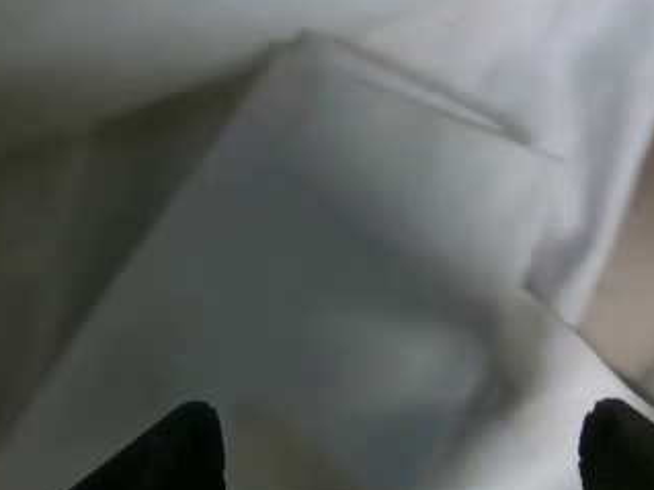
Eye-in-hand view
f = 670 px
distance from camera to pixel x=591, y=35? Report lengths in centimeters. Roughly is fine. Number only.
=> 11
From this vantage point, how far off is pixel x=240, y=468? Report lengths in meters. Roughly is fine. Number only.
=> 0.12
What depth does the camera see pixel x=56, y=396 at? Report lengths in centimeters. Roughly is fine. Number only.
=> 12
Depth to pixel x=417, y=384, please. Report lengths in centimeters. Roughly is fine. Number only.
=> 12
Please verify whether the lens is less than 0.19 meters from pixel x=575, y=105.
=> yes
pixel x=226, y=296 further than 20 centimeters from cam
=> no
